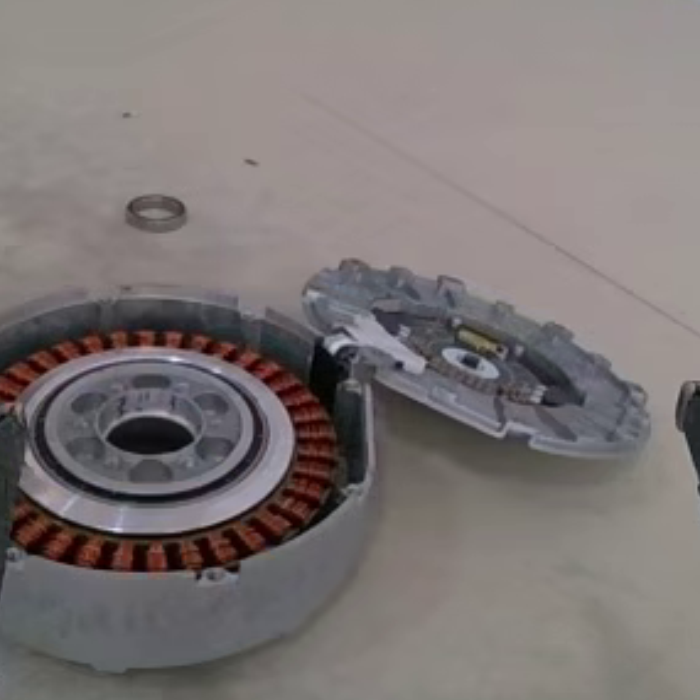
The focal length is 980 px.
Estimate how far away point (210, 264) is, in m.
0.285
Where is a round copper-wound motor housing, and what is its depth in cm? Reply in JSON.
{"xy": [200, 467], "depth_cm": 18.4}
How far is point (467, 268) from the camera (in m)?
0.297
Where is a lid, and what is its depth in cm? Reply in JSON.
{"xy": [453, 350], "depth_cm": 23.5}
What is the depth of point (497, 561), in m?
0.193
